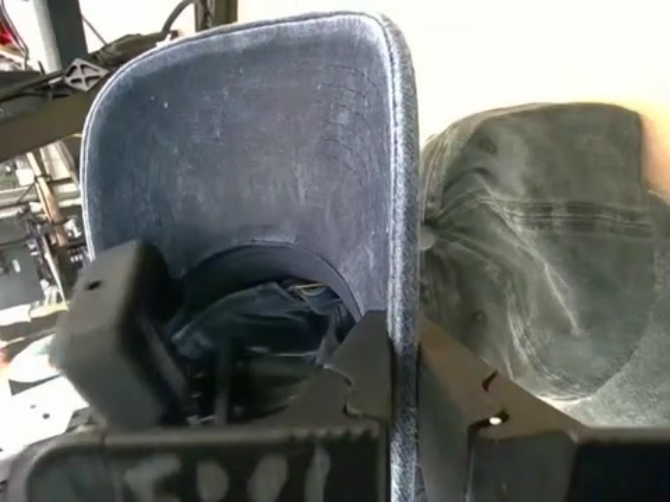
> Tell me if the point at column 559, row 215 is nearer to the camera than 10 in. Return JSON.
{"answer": true}
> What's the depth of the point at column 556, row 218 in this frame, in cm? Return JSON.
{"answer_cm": 20.1}
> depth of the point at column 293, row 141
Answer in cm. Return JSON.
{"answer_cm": 16.3}
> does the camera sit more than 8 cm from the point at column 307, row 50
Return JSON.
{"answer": true}
